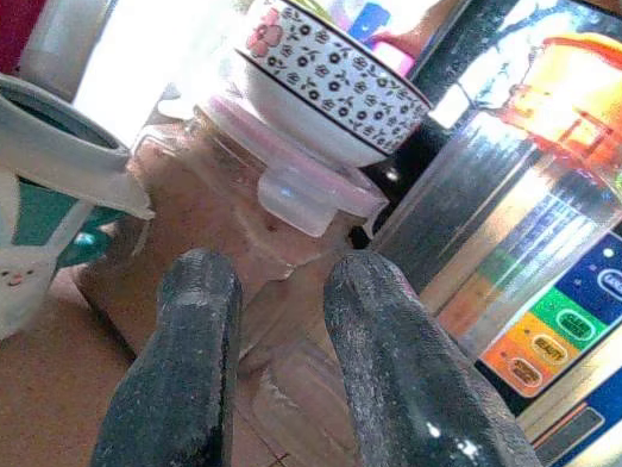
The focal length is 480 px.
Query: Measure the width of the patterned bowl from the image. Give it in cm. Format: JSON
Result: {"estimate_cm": 4.7}
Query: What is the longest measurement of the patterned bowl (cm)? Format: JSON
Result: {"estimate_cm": 9.2}
